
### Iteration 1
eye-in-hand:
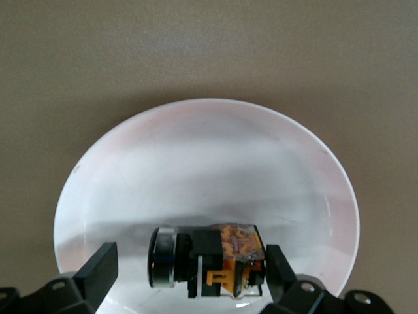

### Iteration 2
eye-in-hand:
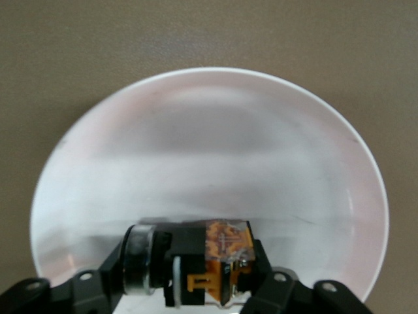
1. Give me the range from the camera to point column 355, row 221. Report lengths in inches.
around 5.4 inches
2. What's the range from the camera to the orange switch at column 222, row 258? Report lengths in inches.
around 4.5 inches
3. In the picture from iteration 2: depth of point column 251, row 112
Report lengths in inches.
around 5.0 inches
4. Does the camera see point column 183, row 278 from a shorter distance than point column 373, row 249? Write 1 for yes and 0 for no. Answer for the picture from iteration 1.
1
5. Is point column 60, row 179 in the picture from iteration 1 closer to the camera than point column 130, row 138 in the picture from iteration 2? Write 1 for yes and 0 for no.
0
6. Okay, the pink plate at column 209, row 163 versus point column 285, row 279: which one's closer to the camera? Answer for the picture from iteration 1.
point column 285, row 279
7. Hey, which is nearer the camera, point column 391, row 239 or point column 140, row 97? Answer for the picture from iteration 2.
point column 140, row 97
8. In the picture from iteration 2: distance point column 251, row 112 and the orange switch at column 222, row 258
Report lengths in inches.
around 2.8 inches
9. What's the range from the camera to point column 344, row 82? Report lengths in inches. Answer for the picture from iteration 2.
around 5.1 inches
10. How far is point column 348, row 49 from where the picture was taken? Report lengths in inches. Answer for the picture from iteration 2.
around 4.9 inches
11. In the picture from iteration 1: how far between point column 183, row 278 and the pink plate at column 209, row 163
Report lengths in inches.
around 2.7 inches
